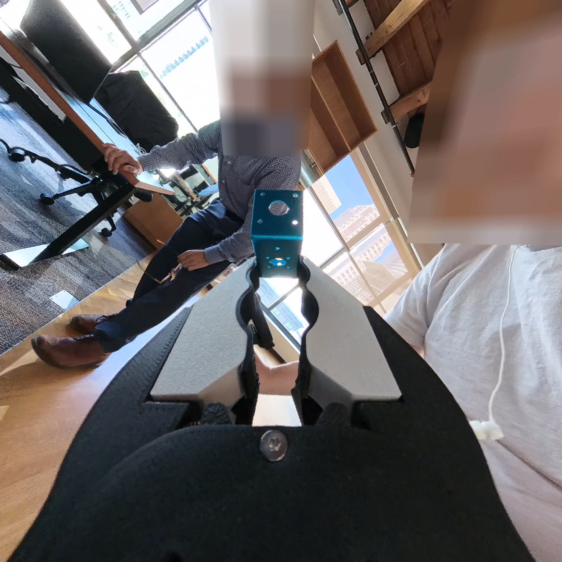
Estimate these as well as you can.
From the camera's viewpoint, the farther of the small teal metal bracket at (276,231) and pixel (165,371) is the small teal metal bracket at (276,231).
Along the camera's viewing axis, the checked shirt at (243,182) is 96.6 cm out.
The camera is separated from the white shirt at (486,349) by 36.4 cm.
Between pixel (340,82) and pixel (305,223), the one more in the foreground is pixel (340,82).
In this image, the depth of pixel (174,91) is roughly 271.7 cm.
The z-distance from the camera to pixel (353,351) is 7.6 cm.
